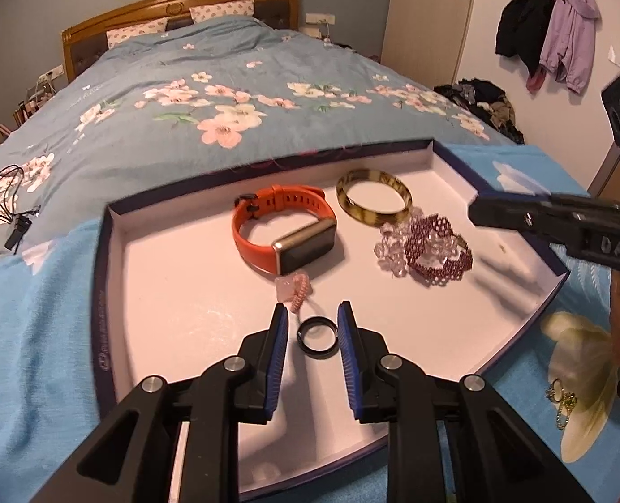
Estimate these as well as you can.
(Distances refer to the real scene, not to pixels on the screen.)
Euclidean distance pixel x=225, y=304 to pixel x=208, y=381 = 81mm.
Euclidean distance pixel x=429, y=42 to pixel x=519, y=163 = 1951mm.
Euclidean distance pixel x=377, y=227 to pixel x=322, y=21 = 2343mm.
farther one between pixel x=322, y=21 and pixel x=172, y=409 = Pixel x=322, y=21.
